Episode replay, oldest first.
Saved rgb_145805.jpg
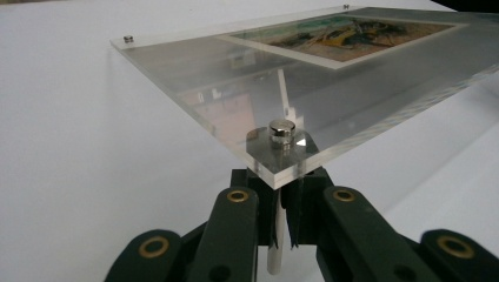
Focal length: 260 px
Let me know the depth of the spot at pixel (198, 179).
Approx. 152 mm.
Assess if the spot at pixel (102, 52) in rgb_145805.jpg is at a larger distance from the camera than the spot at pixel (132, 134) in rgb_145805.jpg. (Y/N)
Y.
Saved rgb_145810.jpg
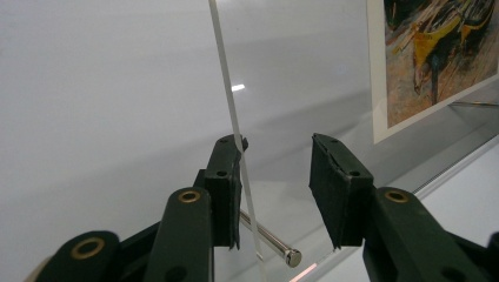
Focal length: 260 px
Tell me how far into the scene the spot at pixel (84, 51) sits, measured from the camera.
Approx. 244 mm.
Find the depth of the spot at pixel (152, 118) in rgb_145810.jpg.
Approx. 202 mm.
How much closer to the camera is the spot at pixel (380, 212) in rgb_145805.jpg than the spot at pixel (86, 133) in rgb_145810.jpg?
30 mm.
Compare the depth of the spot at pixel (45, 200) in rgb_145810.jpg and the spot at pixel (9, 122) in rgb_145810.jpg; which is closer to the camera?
The spot at pixel (45, 200) in rgb_145810.jpg.
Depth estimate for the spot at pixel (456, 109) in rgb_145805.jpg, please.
Approx. 237 mm.
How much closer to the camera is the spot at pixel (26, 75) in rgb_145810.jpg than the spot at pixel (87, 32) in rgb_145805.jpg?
48 mm.
